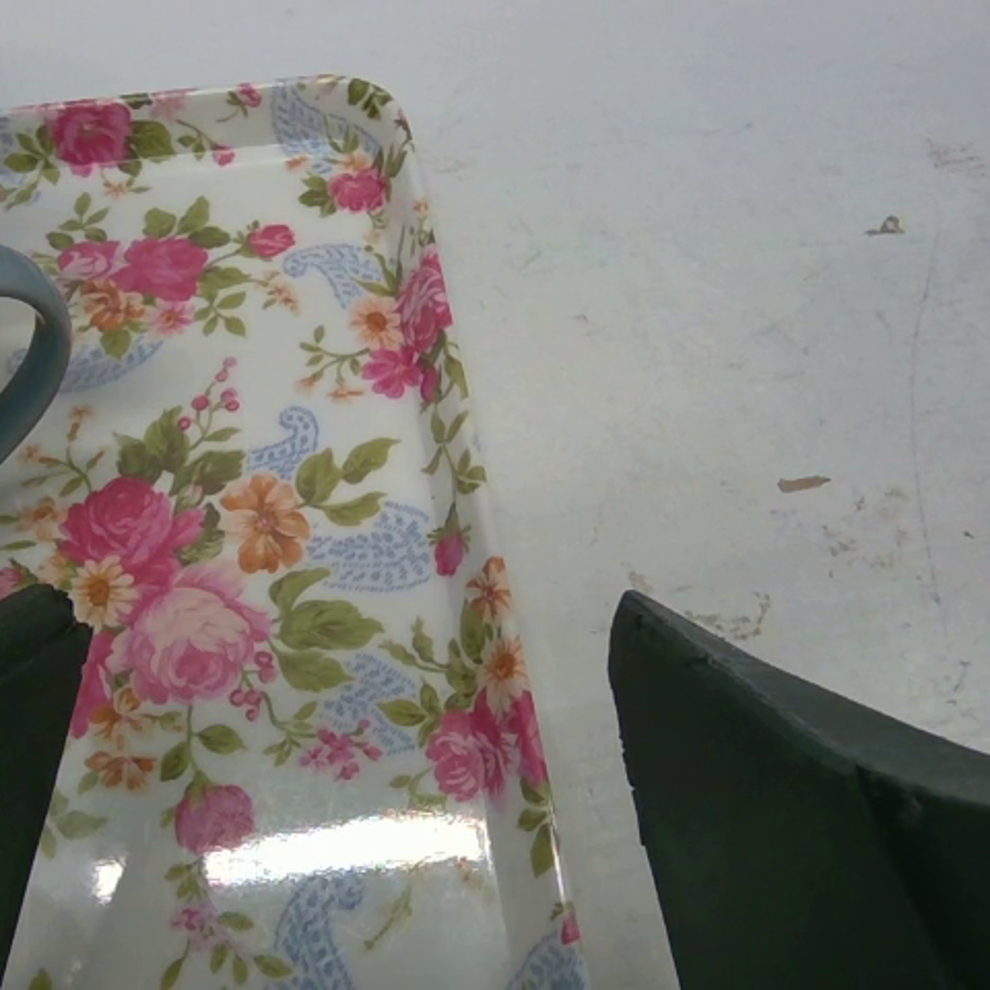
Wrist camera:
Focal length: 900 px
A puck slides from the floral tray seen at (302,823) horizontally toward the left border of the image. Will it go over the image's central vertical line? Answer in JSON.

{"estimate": "no"}

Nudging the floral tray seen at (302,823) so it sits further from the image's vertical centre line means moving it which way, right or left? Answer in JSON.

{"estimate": "left"}

